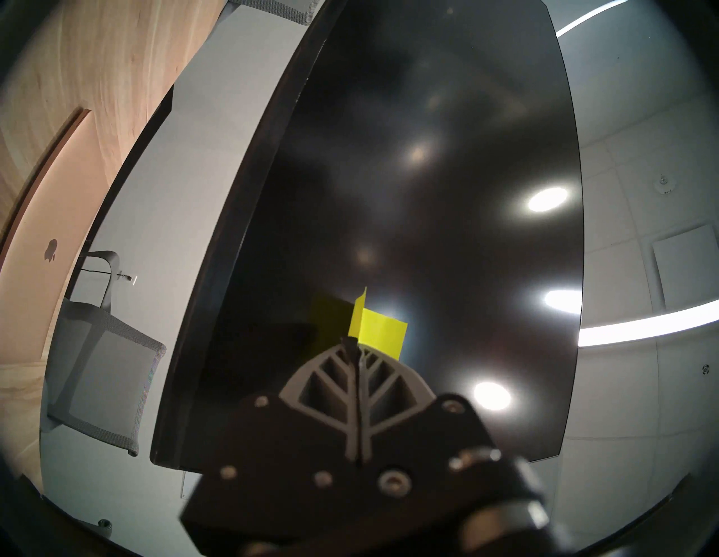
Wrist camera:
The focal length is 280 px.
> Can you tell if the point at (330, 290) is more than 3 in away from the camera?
Yes.
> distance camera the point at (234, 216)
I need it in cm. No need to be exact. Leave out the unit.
13
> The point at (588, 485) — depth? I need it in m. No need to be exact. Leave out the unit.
1.14
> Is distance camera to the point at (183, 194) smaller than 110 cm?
No.
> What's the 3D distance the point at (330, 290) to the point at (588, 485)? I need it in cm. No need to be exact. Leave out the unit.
207
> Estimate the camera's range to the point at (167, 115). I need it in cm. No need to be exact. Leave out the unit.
217
